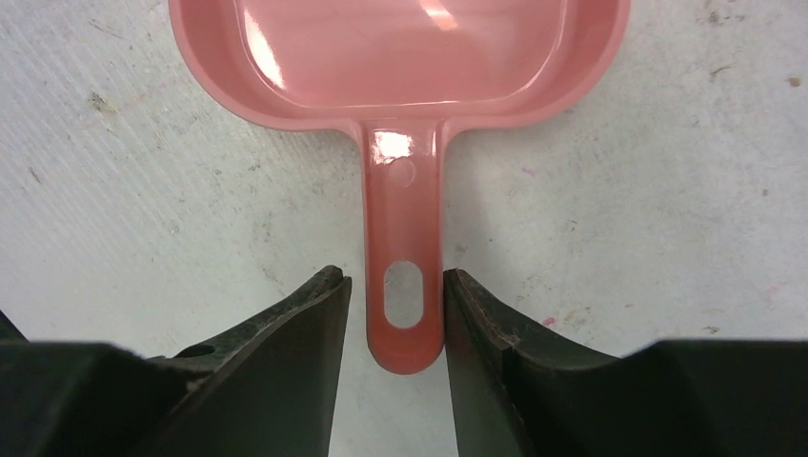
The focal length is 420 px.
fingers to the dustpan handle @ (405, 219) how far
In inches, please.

1.2

